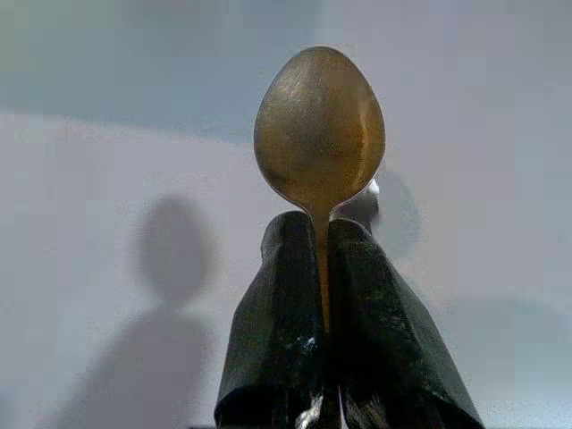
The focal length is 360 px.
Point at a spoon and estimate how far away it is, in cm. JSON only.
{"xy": [319, 125], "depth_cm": 11.2}
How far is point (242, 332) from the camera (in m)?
0.06
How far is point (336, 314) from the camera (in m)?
0.07
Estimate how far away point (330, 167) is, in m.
0.11
